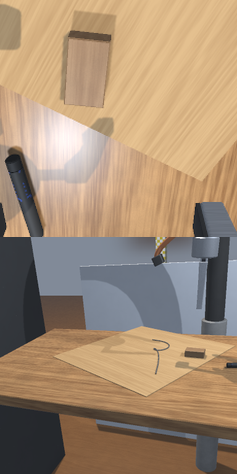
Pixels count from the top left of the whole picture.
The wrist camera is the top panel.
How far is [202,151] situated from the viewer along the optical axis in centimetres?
29.9

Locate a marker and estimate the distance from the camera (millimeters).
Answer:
[25, 198], 308 millimeters

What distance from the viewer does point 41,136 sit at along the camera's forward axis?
29.1 cm

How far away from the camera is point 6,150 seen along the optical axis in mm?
298

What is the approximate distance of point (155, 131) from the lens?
28.8 cm

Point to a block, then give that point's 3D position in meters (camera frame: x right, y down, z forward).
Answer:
(86, 68), at (-0.022, -0.035, 0.239)
